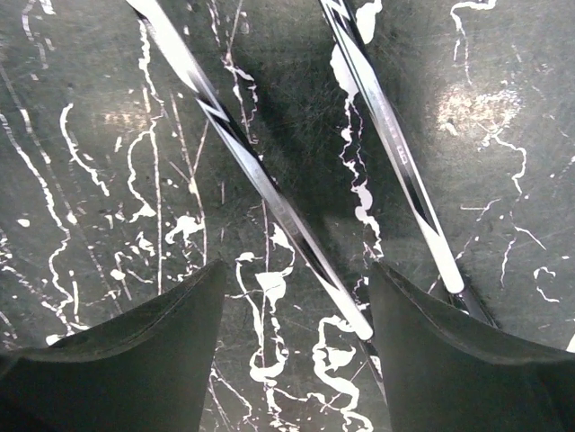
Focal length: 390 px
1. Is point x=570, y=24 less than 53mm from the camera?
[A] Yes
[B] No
[B]
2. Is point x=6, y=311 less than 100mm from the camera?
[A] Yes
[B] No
[B]
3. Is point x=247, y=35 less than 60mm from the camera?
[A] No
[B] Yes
[A]
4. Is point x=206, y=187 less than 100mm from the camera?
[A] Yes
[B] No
[B]
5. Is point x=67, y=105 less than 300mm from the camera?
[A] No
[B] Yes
[B]
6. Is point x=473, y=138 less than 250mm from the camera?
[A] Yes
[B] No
[A]
